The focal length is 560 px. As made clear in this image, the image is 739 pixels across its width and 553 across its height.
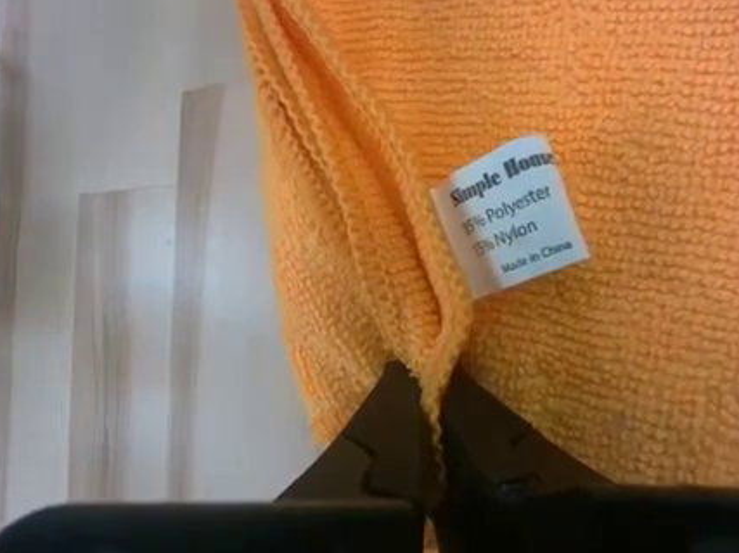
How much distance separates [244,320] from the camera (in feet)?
0.475

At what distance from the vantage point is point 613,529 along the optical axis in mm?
39

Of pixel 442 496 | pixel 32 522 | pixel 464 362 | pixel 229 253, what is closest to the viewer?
pixel 32 522

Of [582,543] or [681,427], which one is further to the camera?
[681,427]

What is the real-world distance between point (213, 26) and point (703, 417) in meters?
0.150

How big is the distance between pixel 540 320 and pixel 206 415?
94 millimetres

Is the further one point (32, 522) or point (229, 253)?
point (229, 253)

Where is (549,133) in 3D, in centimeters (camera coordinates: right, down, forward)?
(3.2, -2.5, 10.1)

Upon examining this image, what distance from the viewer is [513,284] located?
0.094 m

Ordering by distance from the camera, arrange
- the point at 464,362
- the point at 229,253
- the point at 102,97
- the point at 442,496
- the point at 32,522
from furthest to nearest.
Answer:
1. the point at 102,97
2. the point at 229,253
3. the point at 464,362
4. the point at 442,496
5. the point at 32,522

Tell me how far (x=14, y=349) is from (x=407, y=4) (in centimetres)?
17.2

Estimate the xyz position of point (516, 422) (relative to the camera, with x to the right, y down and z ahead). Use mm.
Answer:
(20, 20, 78)

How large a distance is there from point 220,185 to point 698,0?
4.46 inches

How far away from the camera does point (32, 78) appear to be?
0.197 m

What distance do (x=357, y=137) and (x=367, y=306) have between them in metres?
0.034

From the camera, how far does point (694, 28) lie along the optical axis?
0.302ft

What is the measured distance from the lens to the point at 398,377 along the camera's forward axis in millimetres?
96

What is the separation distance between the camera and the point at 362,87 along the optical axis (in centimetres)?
11.2

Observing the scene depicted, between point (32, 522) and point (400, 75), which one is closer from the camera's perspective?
point (32, 522)

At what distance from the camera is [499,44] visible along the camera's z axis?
4.20 inches

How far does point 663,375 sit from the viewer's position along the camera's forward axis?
0.295 feet

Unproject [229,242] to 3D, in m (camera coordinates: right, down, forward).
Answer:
(-0.037, -0.009, 0.149)
